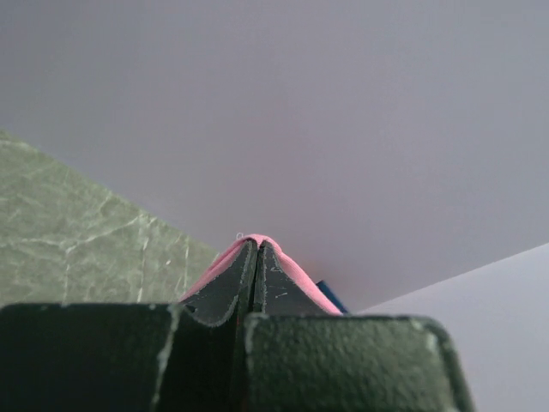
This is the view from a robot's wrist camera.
> I want the one farther from the camera, the spot at column 521, row 271 or the spot at column 127, row 22.
spot at column 521, row 271
> Which has the larger depth value, the spot at column 231, row 73 or the spot at column 343, row 284?
spot at column 343, row 284
> how far between the spot at column 521, row 271 and the spot at column 435, row 171
Give it in centimeters. A rough figure will do. Just the number.
40
> Distance of the spot at column 413, row 168 from the lens? Give it in centimeters. A rough figure will do. Just the number.
64
> farther from camera: the spot at column 236, row 296 than the spot at column 435, row 171?
no
> How much is the distance from the spot at column 236, row 296 to the spot at column 127, row 22? Give it in centimeters. A rough figure will do. Just the number.
50
